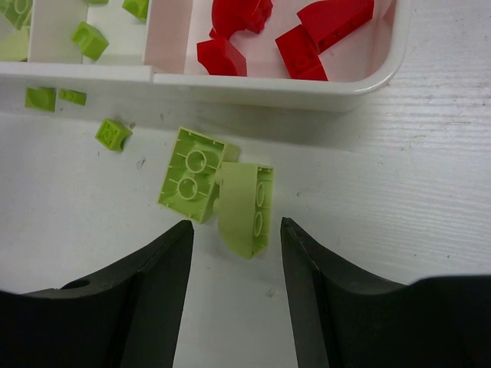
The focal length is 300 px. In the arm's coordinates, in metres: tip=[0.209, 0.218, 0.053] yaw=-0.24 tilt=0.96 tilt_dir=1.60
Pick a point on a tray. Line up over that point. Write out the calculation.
Tray: pixel (230, 87)
Spot straight below the gripper: (237, 225)
Error right in the image ≈ 0.011 m (measured parallel to the ground, though from here the point appears left of the landing spot)
Error up in the image ≈ 0.057 m
Image right, in the arm's axes = (cos(yaw), sin(yaw)) = (cos(-0.24), sin(-0.24)) = (0.971, -0.238)
Image up, in the arm's axes = (-sin(yaw), cos(yaw)) = (0.238, 0.971)
Move = error right × image right + error up × image up = 0.011 × (0.971, -0.238) + 0.057 × (0.238, 0.971) = (0.024, 0.053) m
New position = tip + move = (0.209, 0.218) + (0.024, 0.053) = (0.233, 0.271) m
Length of the move = √(0.024² + 0.053²) = 0.058 m
Already lined up (within 0.02 m)? 0.058 ≥ 0.02, so no
